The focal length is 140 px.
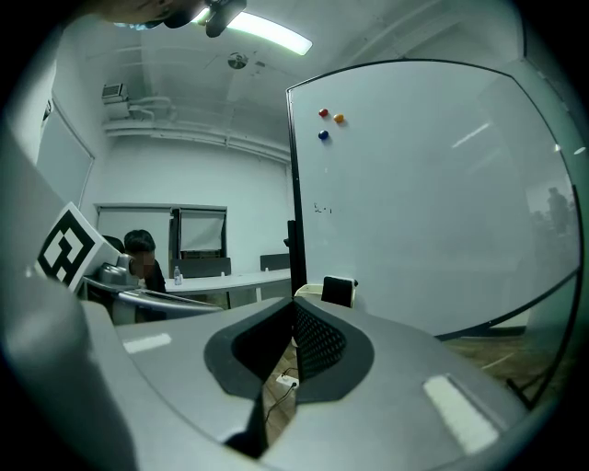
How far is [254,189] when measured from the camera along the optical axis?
223.1cm

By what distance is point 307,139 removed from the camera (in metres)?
0.370

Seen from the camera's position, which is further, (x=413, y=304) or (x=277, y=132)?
(x=277, y=132)

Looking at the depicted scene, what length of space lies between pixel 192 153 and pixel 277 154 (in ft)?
4.564

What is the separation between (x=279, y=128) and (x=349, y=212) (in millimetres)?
2854

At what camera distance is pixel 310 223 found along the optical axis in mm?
347

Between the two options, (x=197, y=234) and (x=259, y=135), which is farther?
(x=259, y=135)

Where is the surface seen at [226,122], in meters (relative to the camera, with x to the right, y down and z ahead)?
(-1.146, -1.827, 1.849)

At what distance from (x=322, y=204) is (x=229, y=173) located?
2.201 m

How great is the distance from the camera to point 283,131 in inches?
94.34

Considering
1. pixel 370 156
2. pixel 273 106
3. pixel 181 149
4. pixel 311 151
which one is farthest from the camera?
pixel 273 106

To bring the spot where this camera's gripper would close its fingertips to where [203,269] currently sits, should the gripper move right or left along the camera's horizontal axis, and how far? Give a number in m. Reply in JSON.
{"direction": "left", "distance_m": 1.205}

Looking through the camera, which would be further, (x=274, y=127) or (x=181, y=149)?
(x=274, y=127)

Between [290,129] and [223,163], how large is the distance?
6.818 ft

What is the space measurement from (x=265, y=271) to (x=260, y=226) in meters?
0.728

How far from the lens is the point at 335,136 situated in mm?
332

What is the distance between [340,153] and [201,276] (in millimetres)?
2022

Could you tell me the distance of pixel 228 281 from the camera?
4.763ft

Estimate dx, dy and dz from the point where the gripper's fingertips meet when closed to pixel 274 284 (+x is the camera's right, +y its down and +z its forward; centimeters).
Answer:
(-23.3, 57.0, 145.6)

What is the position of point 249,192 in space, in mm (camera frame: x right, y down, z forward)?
(-744, -639, 2184)

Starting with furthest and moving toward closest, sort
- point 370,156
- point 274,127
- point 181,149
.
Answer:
point 274,127 > point 181,149 > point 370,156

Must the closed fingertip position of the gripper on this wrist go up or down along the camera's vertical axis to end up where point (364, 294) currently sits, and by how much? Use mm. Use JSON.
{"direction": "down", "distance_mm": 87}

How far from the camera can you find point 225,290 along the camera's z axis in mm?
1290

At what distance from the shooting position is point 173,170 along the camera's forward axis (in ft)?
5.150

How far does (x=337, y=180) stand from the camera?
32.3 cm

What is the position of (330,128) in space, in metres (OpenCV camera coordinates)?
(0.102, -0.296, 0.339)

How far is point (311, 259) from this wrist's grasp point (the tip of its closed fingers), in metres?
0.237
